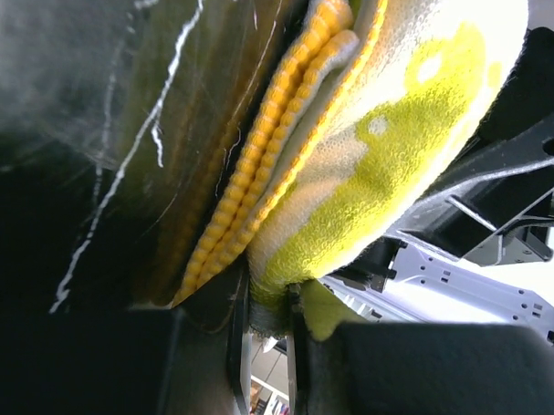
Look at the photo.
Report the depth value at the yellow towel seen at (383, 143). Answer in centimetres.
10.2 cm
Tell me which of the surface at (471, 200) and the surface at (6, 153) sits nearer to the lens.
the surface at (6, 153)
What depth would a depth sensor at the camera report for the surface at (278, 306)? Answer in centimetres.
11.3 cm
